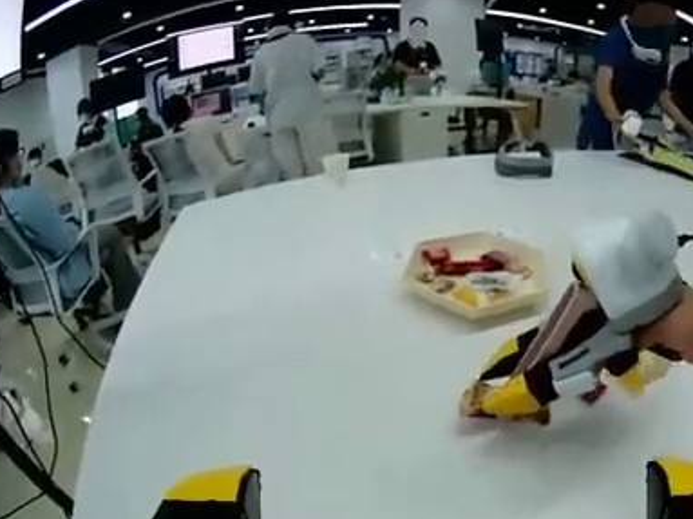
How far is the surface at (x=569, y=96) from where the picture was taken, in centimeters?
Around 404.0 cm.
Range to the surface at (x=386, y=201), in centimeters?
Looks like 86.4 cm.
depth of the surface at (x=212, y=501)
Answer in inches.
Maybe 3.3 in.
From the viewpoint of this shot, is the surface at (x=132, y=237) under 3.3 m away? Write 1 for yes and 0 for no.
1
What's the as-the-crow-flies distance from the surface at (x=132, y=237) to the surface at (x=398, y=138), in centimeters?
Approximately 206.8 cm.
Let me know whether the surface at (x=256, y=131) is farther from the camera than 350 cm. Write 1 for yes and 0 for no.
0
